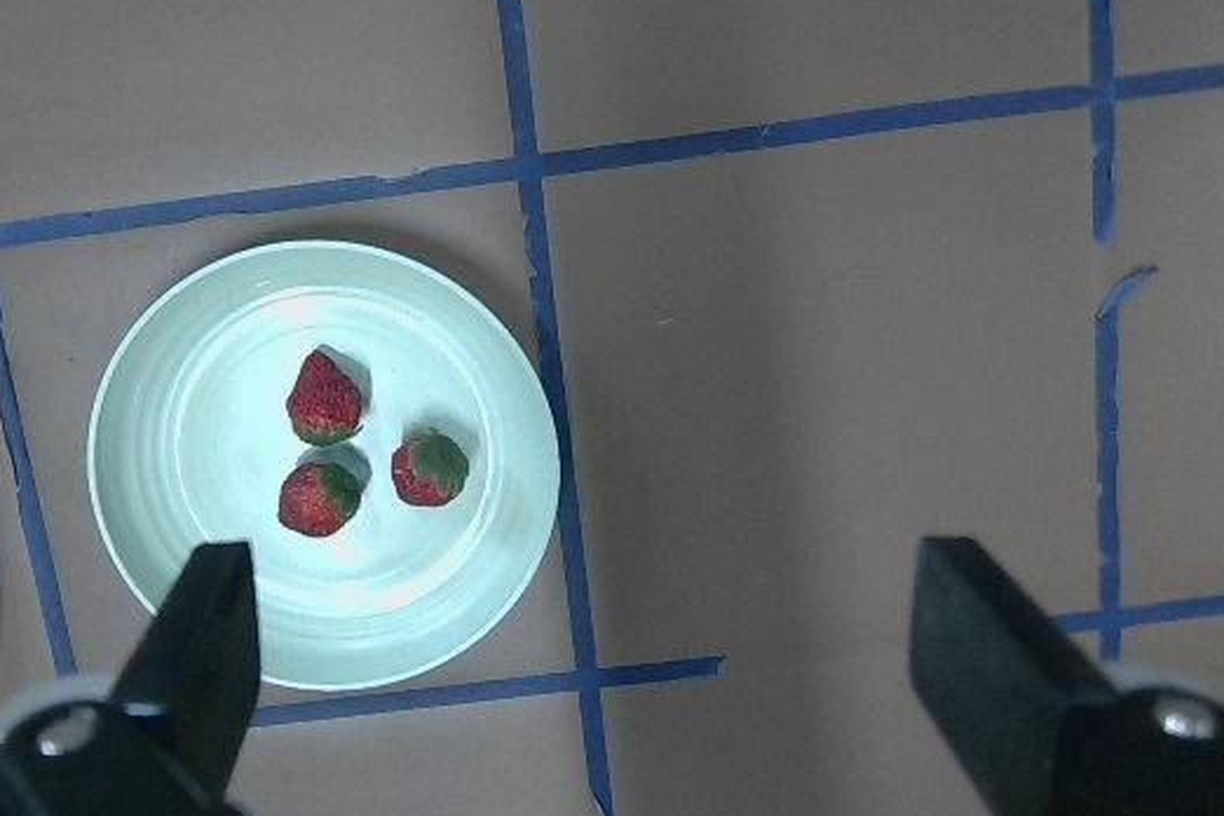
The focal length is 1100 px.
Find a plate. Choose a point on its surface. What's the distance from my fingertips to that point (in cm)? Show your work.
Where the fingertips would meet: pixel (583, 567), depth ≈ 15.9 cm
Plate: pixel (184, 423), depth ≈ 47.7 cm
Forward = object depth - fingertip depth = 47.7 - 15.9 = 31.8 cm
Right of the fingertips ≈ -15.1 cm
Down from the fingertips ≈ 1.5 cm
Total distance = sqrt(forward^2 + right^2 + down^2) = sqrt(31.8^2 + (-15.1)^2 + 1.5^2) = 35.2 cm
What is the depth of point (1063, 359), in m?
0.474
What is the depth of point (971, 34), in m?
0.447
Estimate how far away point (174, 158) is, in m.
0.460
